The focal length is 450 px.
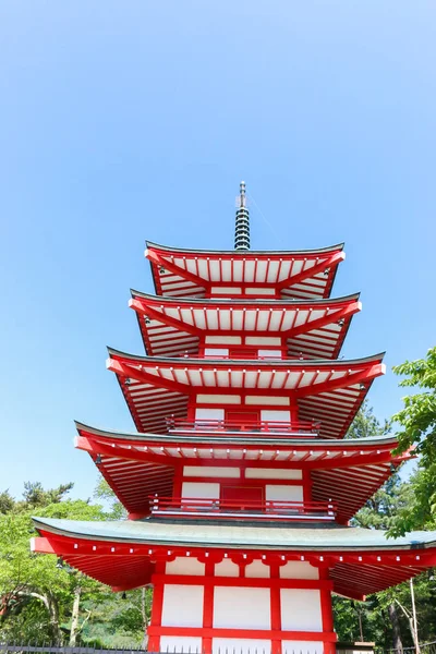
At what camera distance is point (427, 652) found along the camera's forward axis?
29547 millimetres

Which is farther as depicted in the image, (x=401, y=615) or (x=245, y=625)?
(x=401, y=615)

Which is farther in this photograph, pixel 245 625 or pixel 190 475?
pixel 190 475

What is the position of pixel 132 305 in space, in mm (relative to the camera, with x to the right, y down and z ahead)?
(-3151, -783, 16672)

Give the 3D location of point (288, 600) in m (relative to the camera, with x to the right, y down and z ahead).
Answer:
(1.87, 7.27, 12.05)

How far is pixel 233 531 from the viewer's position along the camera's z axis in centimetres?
1229

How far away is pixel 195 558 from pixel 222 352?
294 inches

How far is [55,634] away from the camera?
3164 cm

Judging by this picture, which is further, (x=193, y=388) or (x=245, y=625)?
(x=193, y=388)

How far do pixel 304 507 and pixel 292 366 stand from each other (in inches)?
169

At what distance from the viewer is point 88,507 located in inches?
1299

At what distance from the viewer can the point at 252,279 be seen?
765 inches

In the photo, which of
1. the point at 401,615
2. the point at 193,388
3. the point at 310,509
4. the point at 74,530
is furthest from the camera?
the point at 401,615

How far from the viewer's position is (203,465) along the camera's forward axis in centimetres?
1434

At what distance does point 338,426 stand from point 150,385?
7588mm

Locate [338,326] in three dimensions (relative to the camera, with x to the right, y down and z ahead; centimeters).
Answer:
(468, -2, 1758)

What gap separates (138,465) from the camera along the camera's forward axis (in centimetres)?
1475

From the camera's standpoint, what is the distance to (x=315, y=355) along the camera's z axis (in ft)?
62.2

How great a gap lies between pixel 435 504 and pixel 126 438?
8.08 meters

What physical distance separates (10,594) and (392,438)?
27677 millimetres

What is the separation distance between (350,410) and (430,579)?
24.4 m

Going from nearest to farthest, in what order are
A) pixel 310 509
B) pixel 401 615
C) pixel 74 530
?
1. pixel 74 530
2. pixel 310 509
3. pixel 401 615

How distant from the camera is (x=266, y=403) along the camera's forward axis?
1598 cm
